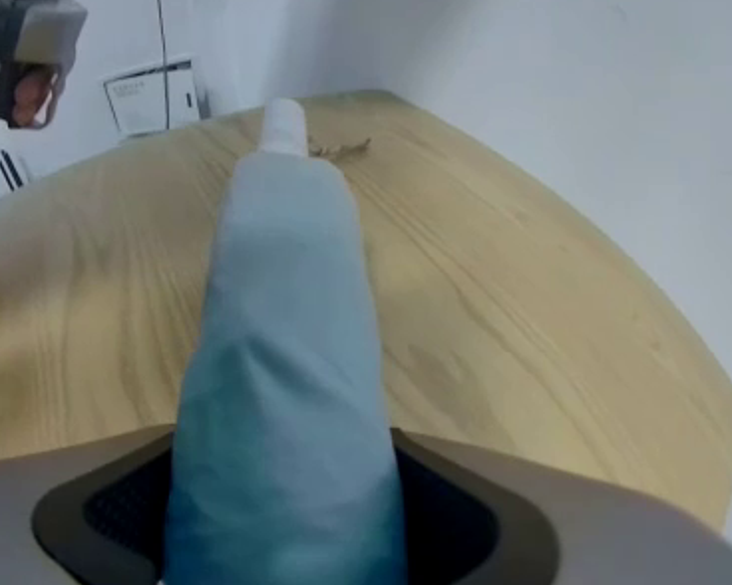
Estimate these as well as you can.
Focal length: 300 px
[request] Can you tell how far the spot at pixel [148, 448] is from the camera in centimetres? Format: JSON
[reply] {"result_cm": 5.6}
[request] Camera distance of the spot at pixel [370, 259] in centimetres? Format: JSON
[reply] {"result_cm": 20.0}
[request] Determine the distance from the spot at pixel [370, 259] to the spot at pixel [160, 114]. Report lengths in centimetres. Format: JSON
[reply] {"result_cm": 102.4}
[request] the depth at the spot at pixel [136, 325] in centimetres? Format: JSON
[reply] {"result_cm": 13.6}
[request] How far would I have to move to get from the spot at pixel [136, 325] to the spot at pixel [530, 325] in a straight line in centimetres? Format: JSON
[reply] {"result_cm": 24.2}
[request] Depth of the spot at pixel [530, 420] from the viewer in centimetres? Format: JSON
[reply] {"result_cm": 15.5}
